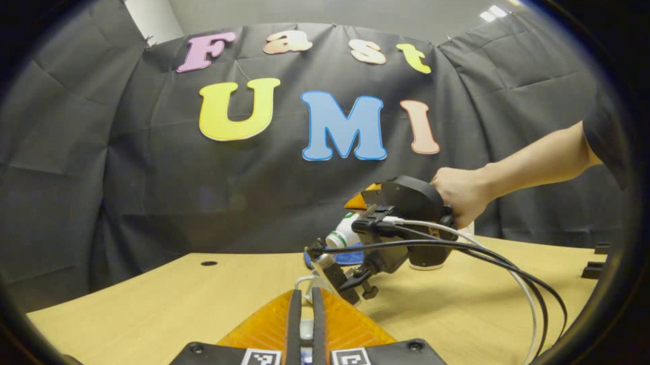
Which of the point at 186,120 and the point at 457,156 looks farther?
the point at 457,156

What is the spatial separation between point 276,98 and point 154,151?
22.37 inches

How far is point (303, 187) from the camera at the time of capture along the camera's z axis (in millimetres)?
821

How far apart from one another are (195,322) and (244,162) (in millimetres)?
657

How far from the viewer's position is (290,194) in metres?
0.811

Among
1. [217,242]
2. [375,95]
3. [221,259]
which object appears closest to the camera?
[221,259]

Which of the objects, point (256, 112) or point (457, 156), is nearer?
point (256, 112)

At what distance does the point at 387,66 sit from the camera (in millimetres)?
959

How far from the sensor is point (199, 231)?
28.91 inches

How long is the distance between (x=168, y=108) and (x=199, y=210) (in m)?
0.530

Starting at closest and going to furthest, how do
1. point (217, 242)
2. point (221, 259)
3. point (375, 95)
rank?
point (221, 259)
point (217, 242)
point (375, 95)

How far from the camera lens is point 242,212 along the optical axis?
2.537 ft

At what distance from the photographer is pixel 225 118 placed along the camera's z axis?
0.769 meters

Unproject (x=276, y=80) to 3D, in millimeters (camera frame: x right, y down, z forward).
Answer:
(-203, -511, 850)

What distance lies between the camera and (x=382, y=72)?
94.7 centimetres

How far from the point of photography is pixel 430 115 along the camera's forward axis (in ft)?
3.151

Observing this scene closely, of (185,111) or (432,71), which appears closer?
(185,111)

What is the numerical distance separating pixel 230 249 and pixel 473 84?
157.3 centimetres

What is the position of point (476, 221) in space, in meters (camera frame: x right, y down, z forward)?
(0.653, 0.174, 0.753)

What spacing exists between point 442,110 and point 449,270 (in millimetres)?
908

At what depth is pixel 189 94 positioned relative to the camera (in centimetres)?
75.4

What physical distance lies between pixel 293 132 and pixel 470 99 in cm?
101.5

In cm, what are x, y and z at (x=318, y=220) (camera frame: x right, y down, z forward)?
(-2.3, 16.4, 82.4)
